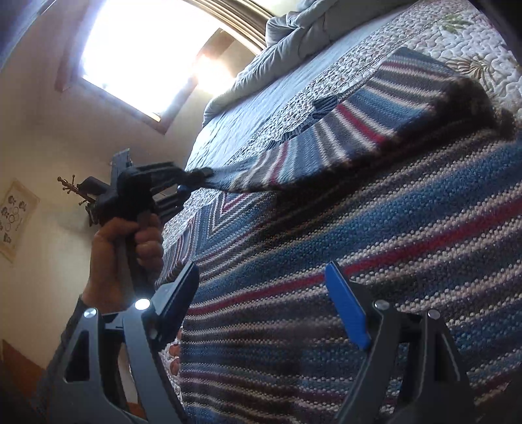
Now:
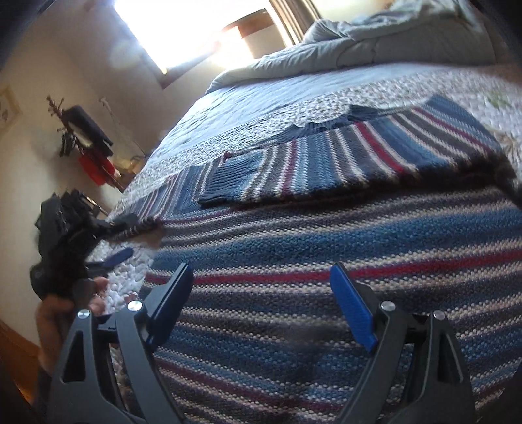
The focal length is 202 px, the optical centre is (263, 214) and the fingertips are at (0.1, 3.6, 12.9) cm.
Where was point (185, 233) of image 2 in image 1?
[207, 268]
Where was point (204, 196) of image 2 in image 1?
[215, 231]
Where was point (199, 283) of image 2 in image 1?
[217, 308]
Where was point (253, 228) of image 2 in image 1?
[253, 252]
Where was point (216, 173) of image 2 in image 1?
[222, 208]
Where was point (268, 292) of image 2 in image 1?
[269, 302]
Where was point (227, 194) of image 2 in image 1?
[233, 223]
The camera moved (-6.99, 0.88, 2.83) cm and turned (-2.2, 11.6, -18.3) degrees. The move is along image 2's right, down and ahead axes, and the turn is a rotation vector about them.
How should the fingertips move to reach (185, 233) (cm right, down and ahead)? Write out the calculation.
Same point in image 1: (207, 268)
Lens distortion: small
Corrected for the turn = (207, 268) rotated by (2.2, -11.6, 18.3) degrees = (146, 236)
Shift in x = 146 - 185 = -39 px
Pixels from centre = 146 - 263 = -117 px
Depth = (focal length * move right - pixels from centre * move ahead) / shift = (202 * (-6.99) - (-117) * 2.83) / (-39) = (-1411.98 - (-331.11)) / (-39) = -1080.87 / (-39) = 27.7 cm
Right of the camera: about -11.3 cm
Down from the camera: about 2.6 cm
From the fingertips = (right, down, depth) - fingertips = (-11.3, 2.6, 27.7) - (0.1, 3.6, 12.9) = (-11.4, -1.0, 14.8) cm
If I closed now, would that point be between the fingertips? no
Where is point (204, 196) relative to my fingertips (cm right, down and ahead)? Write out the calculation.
Same point in image 1: (215, 231)
Lens distortion: small
Corrected for the turn = (215, 231) rotated by (2.2, -11.6, 18.3) degrees = (168, 200)
Shift in x = 168 - 204 = -36 px
Pixels from centre = 168 - 263 = -95 px
Depth = (focal length * move right - pixels from centre * move ahead) / shift = (202 * (-6.99) - (-95) * 2.83) / (-36) = (-1411.98 - (-268.85)) / (-36) = -1143.13 / (-36) = 31.8 cm
Right of the camera: about -9.5 cm
Down from the camera: about -3.0 cm
From the fingertips = (right, down, depth) - fingertips = (-9.5, -3.0, 31.8) - (0.1, 3.6, 12.9) = (-9.6, -6.6, 18.9) cm
If I closed now, would that point be between the fingertips? no
